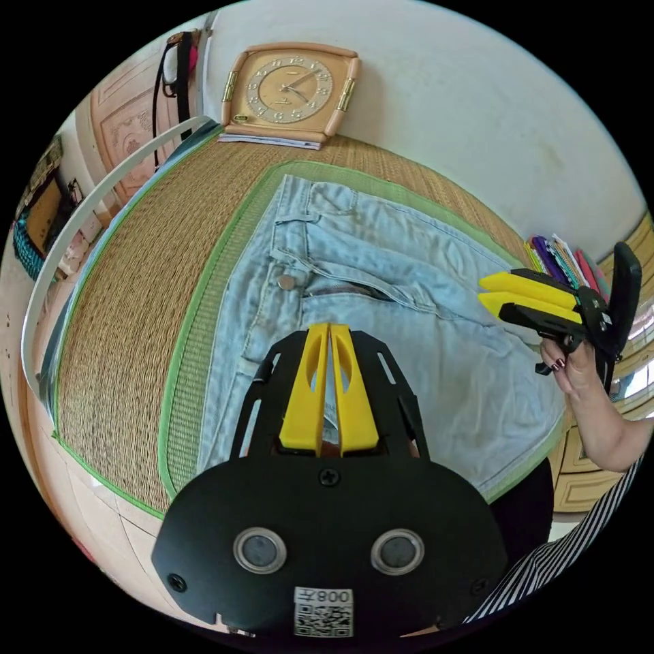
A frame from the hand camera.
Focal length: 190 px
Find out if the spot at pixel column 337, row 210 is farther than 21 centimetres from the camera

yes

